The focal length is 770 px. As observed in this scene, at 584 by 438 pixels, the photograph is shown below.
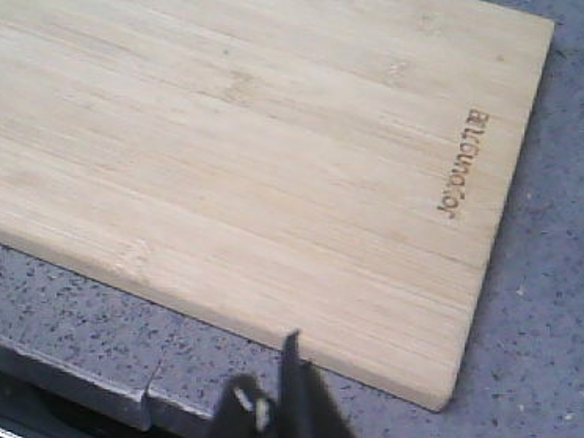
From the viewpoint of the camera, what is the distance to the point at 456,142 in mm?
381

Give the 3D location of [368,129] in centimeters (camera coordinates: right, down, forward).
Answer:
(3.7, -4.4, 38.2)

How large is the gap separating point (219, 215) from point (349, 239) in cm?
5.9

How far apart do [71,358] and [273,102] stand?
0.518ft

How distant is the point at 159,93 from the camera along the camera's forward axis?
1.260 ft

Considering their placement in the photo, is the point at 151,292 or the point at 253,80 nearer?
the point at 151,292

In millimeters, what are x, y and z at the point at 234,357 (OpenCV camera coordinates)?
(-24, 59, 327)

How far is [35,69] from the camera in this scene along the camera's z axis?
1.269 feet

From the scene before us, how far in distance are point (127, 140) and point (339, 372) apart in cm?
14.8

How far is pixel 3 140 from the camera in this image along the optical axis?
36.1 cm

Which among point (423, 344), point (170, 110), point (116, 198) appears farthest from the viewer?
point (170, 110)

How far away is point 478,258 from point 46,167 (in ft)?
0.656

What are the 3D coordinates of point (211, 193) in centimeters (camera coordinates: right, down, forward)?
(-3.7, -1.2, 35.3)

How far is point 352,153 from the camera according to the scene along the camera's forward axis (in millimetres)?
372

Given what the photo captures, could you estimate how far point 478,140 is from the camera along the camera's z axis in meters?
0.383

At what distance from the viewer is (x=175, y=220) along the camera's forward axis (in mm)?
343

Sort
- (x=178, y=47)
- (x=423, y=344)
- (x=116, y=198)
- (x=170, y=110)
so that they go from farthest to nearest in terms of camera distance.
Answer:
(x=178, y=47), (x=170, y=110), (x=116, y=198), (x=423, y=344)

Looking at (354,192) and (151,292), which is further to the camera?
(354,192)

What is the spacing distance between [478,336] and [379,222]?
0.216 feet

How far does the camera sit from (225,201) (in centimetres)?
35.1

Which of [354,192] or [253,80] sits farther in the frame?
[253,80]

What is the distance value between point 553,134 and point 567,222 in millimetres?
56

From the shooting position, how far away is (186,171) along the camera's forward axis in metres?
0.359
